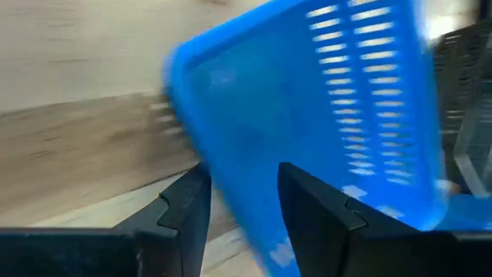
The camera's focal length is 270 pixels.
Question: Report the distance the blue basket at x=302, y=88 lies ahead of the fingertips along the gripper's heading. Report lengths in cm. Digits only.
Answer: 6.8

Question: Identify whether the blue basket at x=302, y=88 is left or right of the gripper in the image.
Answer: right

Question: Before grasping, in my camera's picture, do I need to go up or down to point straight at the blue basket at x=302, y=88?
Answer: up

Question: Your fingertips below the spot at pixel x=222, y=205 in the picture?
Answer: no

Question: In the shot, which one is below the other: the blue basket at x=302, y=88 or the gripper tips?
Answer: the gripper tips

